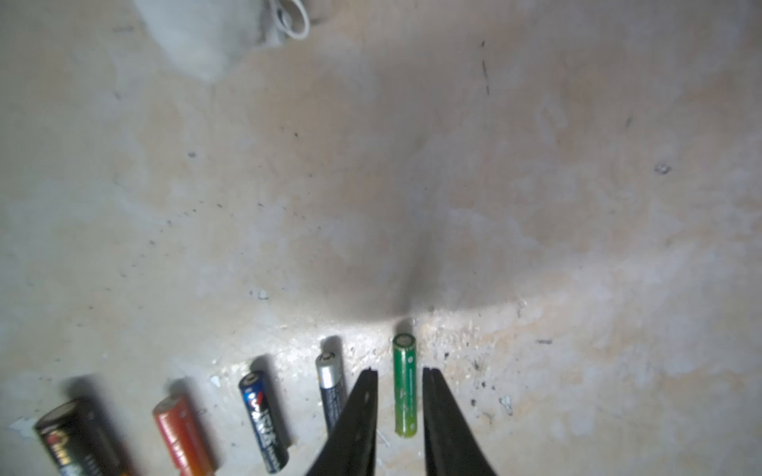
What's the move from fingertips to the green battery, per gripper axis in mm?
2 mm right, 18 mm down and 12 mm forward in the hand's frame.

